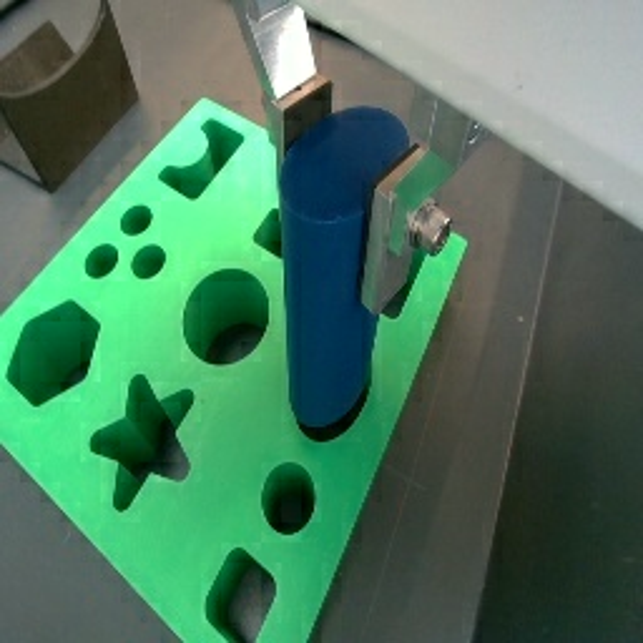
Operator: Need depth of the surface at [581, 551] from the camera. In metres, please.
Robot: I'd say 0.175 metres.
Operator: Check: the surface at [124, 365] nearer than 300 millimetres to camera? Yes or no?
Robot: Yes.
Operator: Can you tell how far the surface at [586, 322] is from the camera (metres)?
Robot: Depth: 0.240 metres.
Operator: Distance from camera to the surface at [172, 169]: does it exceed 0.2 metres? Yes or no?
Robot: Yes.
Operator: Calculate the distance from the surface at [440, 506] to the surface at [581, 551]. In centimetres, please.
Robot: Around 7.8 centimetres.
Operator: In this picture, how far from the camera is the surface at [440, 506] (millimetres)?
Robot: It's about 241 millimetres away.
